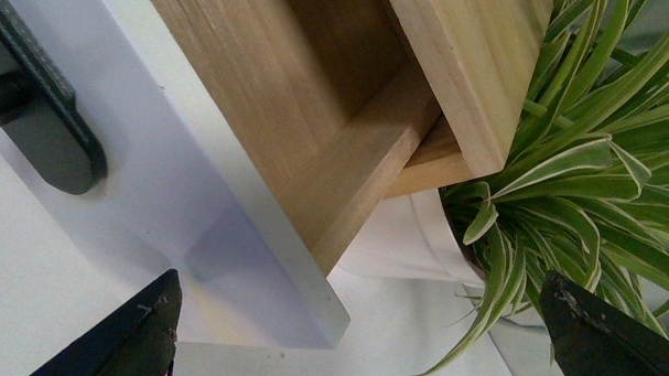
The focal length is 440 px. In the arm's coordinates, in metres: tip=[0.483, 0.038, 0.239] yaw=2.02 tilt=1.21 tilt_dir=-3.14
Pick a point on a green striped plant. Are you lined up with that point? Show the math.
Green striped plant: pixel (559, 165)
Where the gripper would land if it went straight down: (30, 345)
Offset right in the picture ≈ 0.098 m
Offset up in the picture ≈ 0.062 m
Picture right, in the arm's axes = (cos(yaw), sin(yaw)) = (cos(2.02), sin(2.02)) = (-0.434, 0.901)
Picture up, in the arm's axes = (-sin(yaw), cos(yaw)) = (-0.901, -0.434)
Move = offset right × picture right + offset up × picture up = 0.098 × (-0.434, 0.901) + 0.062 × (-0.901, -0.434) = (-0.098, 0.061) m
Target = tip + move = (0.483, 0.038) + (-0.098, 0.061) = (0.385, 0.099) m
Distance to move = √((-0.098)² + 0.061²) = 0.115 m
Lined up (within 0.02 m)? 0.115 ≥ 0.02, so no
